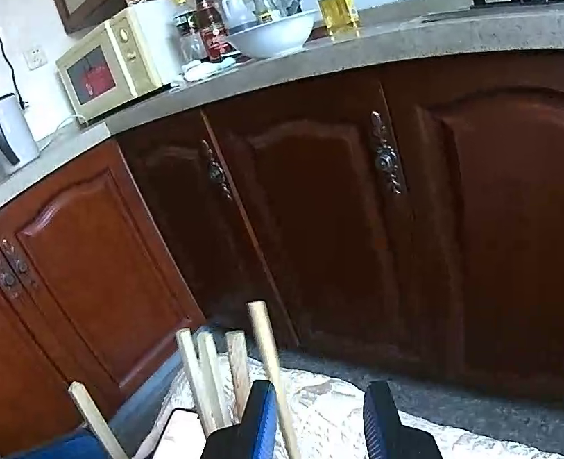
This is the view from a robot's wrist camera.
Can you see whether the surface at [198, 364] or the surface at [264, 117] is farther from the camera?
the surface at [264, 117]
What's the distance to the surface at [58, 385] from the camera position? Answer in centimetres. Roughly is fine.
100cm
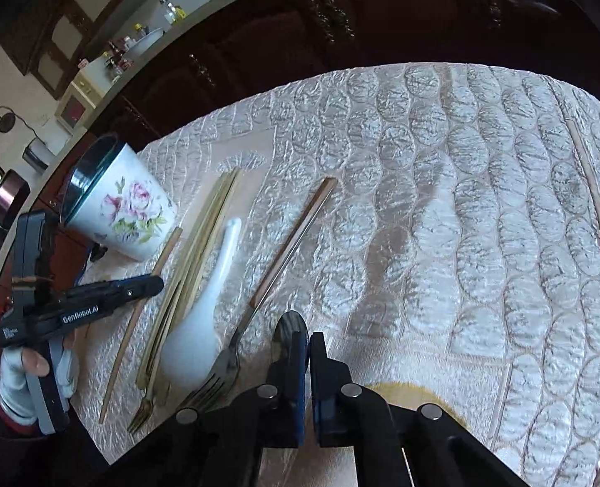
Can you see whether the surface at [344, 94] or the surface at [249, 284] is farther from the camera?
the surface at [344, 94]
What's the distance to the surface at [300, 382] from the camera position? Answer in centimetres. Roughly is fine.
8cm
